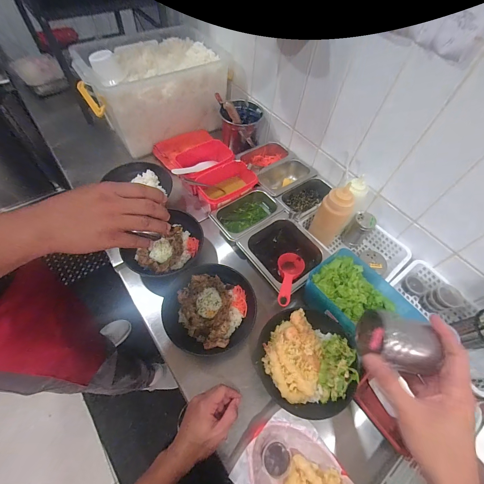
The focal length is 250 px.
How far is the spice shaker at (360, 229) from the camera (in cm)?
65.1
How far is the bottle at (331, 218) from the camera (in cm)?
60.8
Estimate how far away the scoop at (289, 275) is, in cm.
56.6
